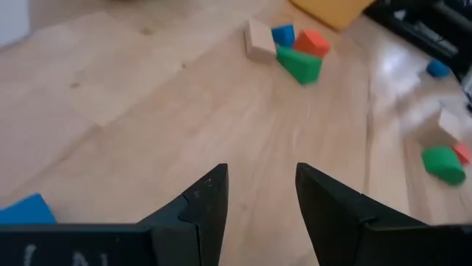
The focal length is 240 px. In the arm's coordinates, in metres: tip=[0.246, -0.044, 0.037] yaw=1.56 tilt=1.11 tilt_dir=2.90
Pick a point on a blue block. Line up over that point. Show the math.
Blue block: at (28, 210)
Going straight down, the gripper lands at: (224, 213)
Gap right in the image ≈ -0.091 m
Gap up in the image ≈ -0.015 m
Image right, in the arm's axes = (cos(yaw), sin(yaw)) = (cos(1.56), sin(1.56)) = (0.011, 1.000)
Image up, in the arm's axes = (-sin(yaw), cos(yaw)) = (-1.000, 0.011)
Move = gap right × image right + gap up × image up = -0.091 × (0.011, 1.000) + (-0.015) × (-1.000, 0.011) = (0.014, -0.091) m
Target = tip + move = (0.246, -0.044) + (0.014, -0.091) = (0.260, -0.135) m
Distance to move = √(0.014² + (-0.091)²) = 0.092 m
Lined up before the move (within 0.02 m)? 0.092 ≥ 0.02, so no
